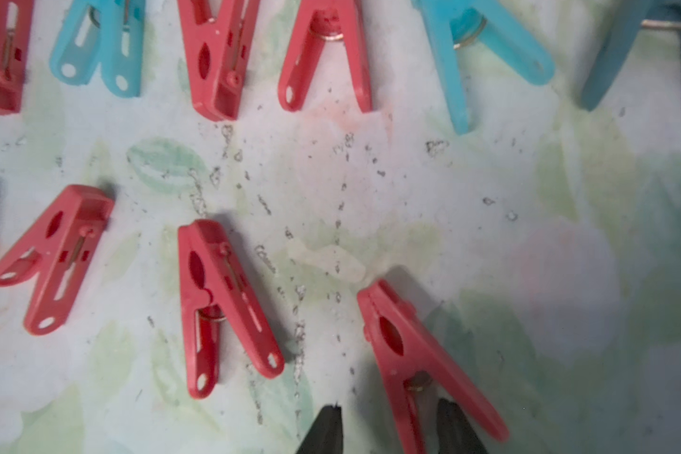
Prompt: With depth held fixed, what translation aligns the gripper with the red peg at pixel (x=410, y=353)?
Response: 0.8 centimetres to the right / 1.8 centimetres up

Prompt: Looking at the image, how far left or right of the fingertips is the red clothespin at pixel (x=53, y=251)?
Response: 12.3 centimetres to the left

Prompt: Up or down, and how much, to bring the fingers in line with the red clothespin at pixel (x=53, y=251) in the wrist camera picture?
Response: 3.0 centimetres up

